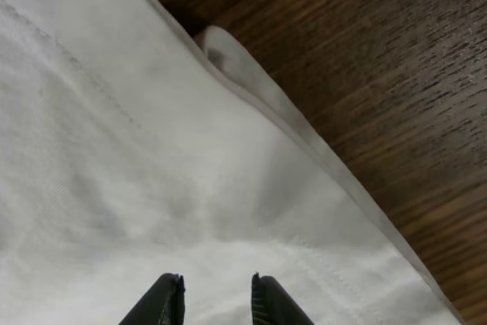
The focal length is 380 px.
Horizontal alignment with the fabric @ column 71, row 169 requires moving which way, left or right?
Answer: left
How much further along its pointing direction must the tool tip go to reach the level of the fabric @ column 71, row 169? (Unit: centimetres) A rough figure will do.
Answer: 2
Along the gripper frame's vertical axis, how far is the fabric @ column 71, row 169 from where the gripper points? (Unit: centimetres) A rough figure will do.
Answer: up 2
